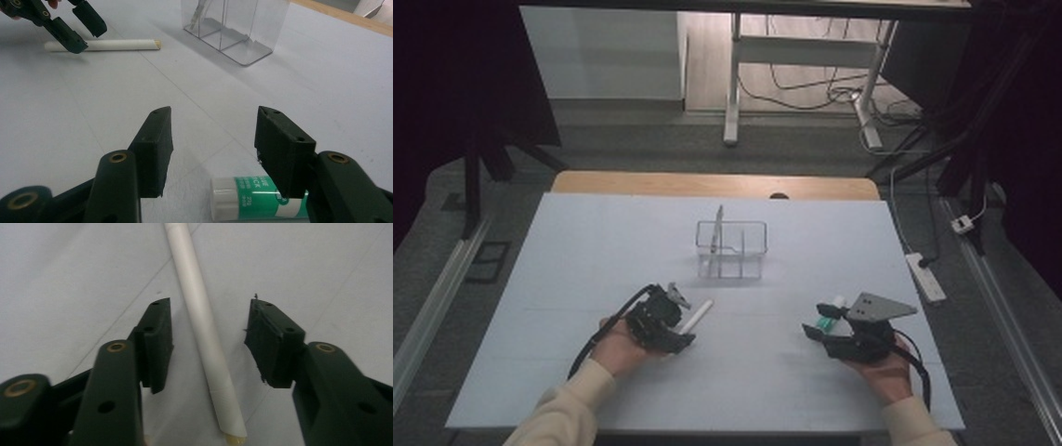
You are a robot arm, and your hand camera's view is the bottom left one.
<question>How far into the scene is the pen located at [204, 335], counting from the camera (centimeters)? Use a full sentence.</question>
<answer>From where the picture was taken, the pen located at [204, 335] is about 11.0 centimeters away.</answer>
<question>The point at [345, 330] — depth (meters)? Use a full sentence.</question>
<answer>Seen from the camera, the point at [345, 330] lies at a depth of 0.118 meters.</answer>
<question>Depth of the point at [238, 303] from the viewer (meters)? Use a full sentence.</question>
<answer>In this image, the depth of the point at [238, 303] is roughly 0.118 meters.</answer>
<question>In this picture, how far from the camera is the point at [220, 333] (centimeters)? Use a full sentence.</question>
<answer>Along the camera's viewing axis, the point at [220, 333] is 11.5 centimeters out.</answer>
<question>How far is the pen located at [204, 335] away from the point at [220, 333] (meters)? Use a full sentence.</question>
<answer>The segment joining the pen located at [204, 335] and the point at [220, 333] has a length of 0.010 meters.</answer>
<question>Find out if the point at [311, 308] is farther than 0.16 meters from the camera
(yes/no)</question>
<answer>No.</answer>
